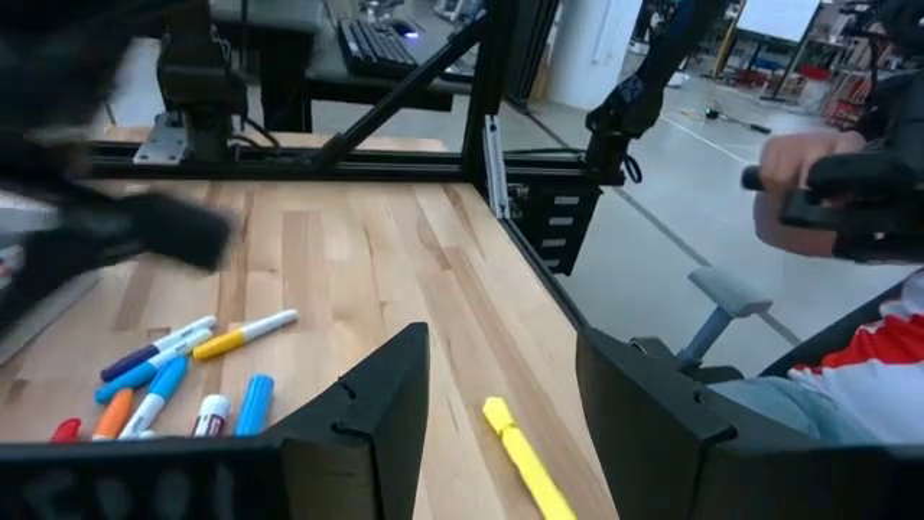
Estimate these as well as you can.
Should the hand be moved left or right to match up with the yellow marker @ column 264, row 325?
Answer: From what I can see, left.
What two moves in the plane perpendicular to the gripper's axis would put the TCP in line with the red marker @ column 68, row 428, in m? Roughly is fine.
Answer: To line the gripper up with the red marker @ column 68, row 428 in its own frame, it should move 0.27 m to the left and 0.15 m down.
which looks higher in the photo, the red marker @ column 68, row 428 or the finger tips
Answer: In the photo, the finger tips appear higher than the red marker @ column 68, row 428.
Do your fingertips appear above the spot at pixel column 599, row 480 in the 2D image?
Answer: Yes.
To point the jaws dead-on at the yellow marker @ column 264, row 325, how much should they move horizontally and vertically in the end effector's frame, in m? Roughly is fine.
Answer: It's 0.19 m to the left and 0.14 m down.
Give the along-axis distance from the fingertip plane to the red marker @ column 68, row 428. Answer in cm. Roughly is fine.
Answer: Approx. 15 cm.
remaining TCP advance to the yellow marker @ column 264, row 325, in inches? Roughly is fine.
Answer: 11 in or so.
